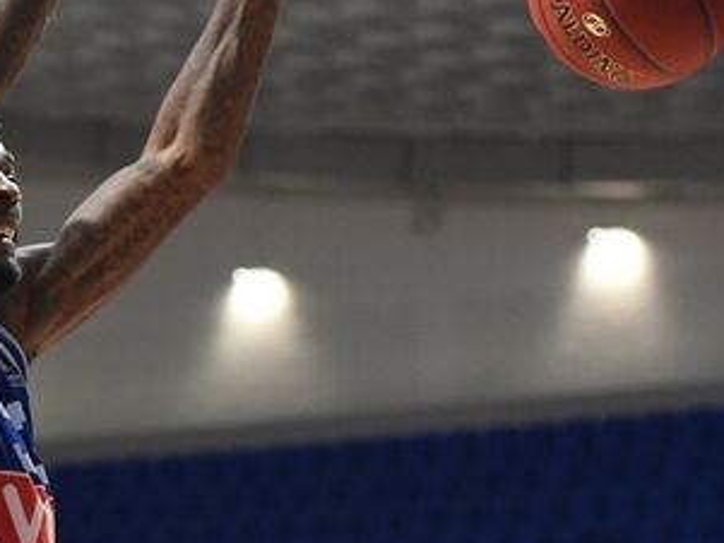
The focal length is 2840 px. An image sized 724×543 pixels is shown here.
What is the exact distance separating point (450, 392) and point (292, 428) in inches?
39.2

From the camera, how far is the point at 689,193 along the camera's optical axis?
17024mm

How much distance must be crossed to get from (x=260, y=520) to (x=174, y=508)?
66cm

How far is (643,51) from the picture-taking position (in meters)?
4.54

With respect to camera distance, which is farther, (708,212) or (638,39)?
(708,212)

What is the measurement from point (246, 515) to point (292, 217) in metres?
2.12

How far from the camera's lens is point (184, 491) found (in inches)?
673

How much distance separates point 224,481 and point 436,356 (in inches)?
60.4

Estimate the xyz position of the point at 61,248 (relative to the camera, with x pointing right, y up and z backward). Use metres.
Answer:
(-0.41, 0.03, -3.86)

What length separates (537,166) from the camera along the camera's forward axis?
17084mm

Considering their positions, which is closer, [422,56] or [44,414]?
[422,56]

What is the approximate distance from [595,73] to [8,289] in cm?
133

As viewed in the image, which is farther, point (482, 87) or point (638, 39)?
point (482, 87)

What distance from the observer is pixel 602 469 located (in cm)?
1618

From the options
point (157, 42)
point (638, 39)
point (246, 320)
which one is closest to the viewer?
point (638, 39)

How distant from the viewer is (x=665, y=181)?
16.9 meters

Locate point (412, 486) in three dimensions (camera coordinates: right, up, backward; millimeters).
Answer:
(292, -1248, -16494)

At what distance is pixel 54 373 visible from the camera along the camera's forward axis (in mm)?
18255

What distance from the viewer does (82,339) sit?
18.3m

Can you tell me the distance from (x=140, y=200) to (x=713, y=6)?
3.57 ft

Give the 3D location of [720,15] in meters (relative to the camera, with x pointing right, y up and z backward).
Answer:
(0.57, 0.41, -4.53)

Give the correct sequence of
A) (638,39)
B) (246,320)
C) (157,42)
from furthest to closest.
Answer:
(246,320) > (157,42) > (638,39)

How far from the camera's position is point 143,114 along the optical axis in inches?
664
